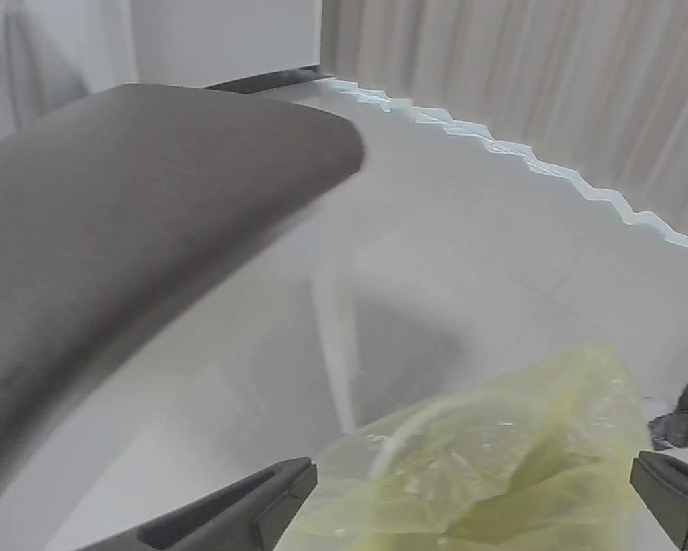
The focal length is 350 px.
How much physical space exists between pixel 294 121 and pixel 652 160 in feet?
4.082

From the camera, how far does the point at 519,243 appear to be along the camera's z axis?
82.8cm

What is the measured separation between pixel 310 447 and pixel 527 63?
1.377 metres

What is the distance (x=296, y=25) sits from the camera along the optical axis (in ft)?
5.555

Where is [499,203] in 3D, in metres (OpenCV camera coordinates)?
(0.462, -0.227, 0.970)

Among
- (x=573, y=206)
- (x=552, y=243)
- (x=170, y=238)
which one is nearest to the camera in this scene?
(x=170, y=238)

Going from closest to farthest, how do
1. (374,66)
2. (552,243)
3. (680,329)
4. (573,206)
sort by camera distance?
(680,329)
(552,243)
(573,206)
(374,66)

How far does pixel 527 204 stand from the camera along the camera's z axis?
3.188 ft

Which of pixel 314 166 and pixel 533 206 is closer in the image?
pixel 314 166

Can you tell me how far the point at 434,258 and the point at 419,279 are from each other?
0.268 ft

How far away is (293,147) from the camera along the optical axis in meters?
0.187

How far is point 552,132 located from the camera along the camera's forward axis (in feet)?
3.562

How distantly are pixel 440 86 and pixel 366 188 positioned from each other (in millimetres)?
772

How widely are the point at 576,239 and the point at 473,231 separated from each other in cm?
32.1

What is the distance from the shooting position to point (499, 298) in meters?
0.688

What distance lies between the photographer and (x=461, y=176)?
1.100 meters

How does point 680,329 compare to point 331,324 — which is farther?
point 680,329

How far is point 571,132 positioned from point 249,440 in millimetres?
1354

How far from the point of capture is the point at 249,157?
181 mm

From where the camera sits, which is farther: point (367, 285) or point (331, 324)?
point (367, 285)

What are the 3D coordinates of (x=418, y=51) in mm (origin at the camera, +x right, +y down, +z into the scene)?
(266, -985, 1356)

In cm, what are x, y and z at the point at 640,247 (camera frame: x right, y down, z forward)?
(90.7, -10.4, 81.1)

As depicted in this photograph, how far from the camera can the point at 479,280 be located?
0.730m
